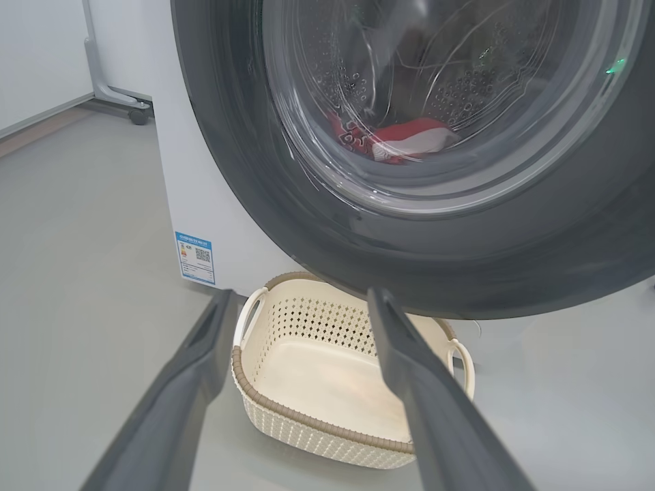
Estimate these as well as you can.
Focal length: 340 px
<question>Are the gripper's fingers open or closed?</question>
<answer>The gripper is open, with a wide gap between its two fingers.</answer>
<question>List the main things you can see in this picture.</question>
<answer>Washing machine, laundry basket, red and white cloth, blue and white sticker, caster wheel, gripper fingers</answer>
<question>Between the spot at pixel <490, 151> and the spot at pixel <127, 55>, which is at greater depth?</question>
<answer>spot at pixel <127, 55></answer>
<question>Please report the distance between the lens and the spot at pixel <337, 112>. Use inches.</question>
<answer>12.7</answer>
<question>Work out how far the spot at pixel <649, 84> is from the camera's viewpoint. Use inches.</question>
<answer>9.1</answer>
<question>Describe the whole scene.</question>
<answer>A white front-loading machine with a large dark-rimmed round door stands on a pale grey floor, and something red and white is visible through the glass. A cream basket with a brown rim and two handles sits empty on the floor below the door. Two dark gripper fingers reach in from the bottom of the view, and a white structure with a caster wheel stands in the background on the left.</answer>
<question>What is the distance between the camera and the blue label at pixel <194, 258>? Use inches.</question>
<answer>18.5</answer>
